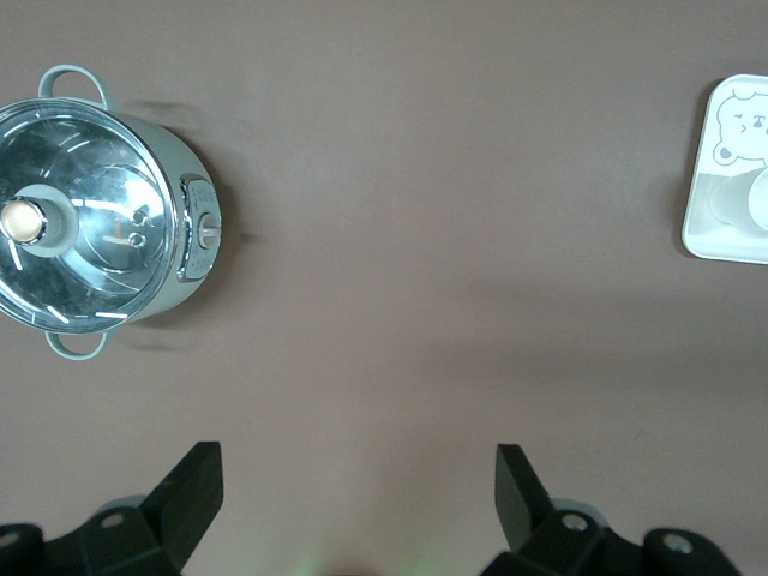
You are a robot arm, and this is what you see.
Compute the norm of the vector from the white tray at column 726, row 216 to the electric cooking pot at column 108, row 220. ~0.763 metres
